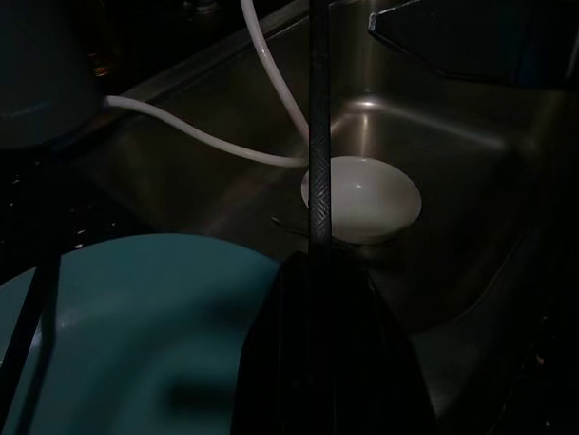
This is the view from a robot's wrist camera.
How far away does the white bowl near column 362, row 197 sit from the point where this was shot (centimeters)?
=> I'd estimate 53.8 cm.
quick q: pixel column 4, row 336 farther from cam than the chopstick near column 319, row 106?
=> Yes.
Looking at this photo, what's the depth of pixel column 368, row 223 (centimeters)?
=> Somewhere near 51.0 cm.
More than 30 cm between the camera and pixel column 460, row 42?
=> No.
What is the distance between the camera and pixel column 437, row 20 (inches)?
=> It's 4.6 in away.
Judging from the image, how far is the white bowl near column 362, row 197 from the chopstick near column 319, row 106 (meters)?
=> About 0.445 m apart.
